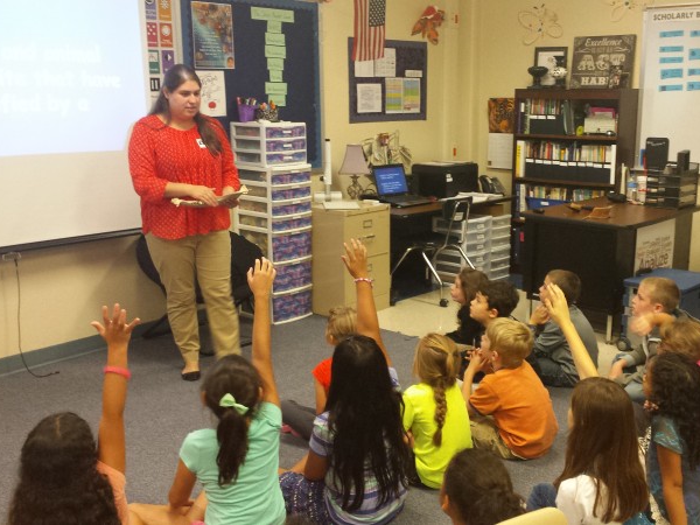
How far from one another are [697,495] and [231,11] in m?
3.95

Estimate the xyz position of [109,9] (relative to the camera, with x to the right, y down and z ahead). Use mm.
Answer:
(-1288, -1353, 4485)

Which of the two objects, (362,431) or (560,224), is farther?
(560,224)

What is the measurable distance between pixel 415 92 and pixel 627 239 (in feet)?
8.13

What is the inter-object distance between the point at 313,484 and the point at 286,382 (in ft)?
5.28

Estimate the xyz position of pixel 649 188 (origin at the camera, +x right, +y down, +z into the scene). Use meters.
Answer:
(1.96, -0.49, 5.29)

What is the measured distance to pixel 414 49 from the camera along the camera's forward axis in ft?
21.4

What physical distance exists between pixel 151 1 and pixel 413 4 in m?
2.47

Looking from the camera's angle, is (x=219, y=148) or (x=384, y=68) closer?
(x=219, y=148)

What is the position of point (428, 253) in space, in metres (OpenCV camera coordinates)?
(0.60, -0.07, 6.22)

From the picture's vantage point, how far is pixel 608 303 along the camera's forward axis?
487 cm

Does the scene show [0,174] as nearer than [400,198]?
Yes

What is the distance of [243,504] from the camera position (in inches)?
87.6

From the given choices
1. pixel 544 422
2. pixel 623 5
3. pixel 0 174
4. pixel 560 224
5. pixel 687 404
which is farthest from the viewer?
pixel 623 5

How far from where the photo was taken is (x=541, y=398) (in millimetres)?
3205

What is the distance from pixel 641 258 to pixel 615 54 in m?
1.86

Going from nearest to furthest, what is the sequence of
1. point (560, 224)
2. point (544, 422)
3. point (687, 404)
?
point (687, 404) → point (544, 422) → point (560, 224)

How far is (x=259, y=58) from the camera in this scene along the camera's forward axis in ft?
17.6

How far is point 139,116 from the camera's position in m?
4.70

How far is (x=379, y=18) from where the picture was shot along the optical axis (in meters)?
6.18

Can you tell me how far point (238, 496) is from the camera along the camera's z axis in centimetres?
222

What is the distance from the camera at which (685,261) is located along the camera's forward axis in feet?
18.5

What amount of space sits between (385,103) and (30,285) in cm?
306
